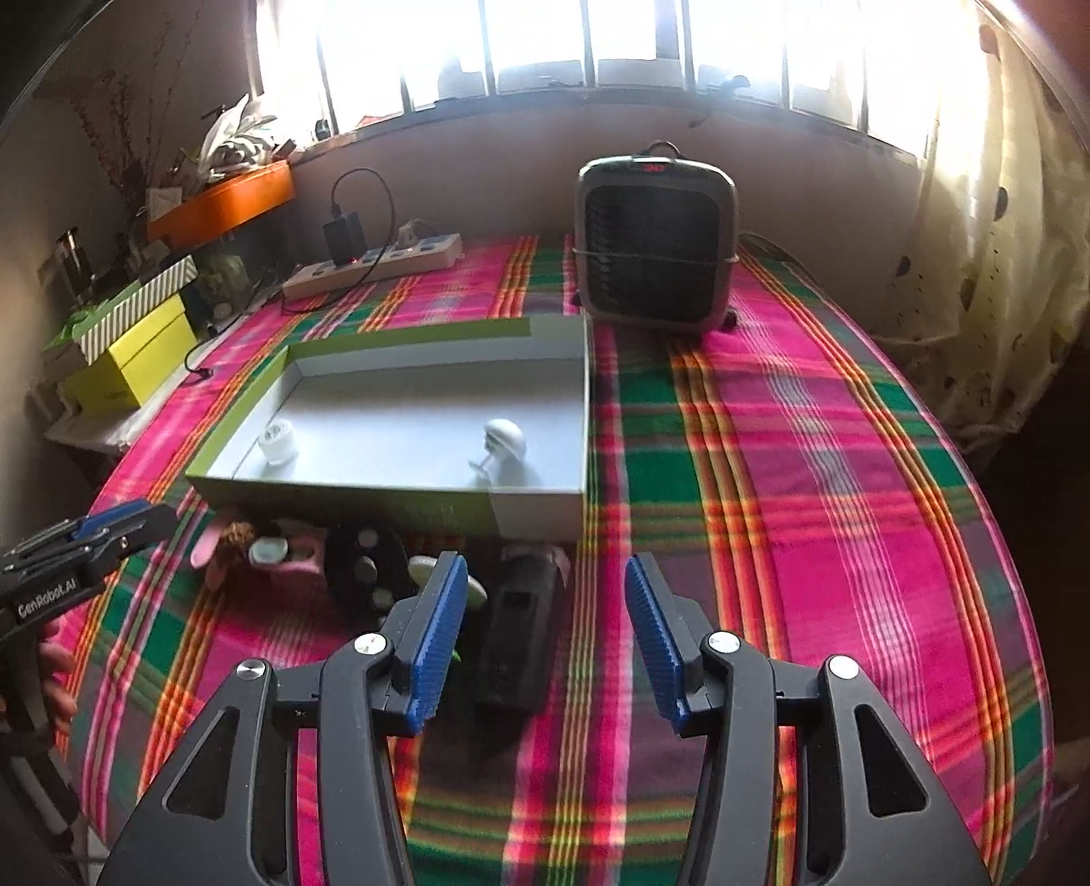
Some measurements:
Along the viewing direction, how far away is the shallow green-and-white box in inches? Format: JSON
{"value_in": 7.1}
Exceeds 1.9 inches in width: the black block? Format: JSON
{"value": false}
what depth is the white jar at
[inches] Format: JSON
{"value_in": 9.1}
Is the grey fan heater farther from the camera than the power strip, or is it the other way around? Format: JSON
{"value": "power strip"}
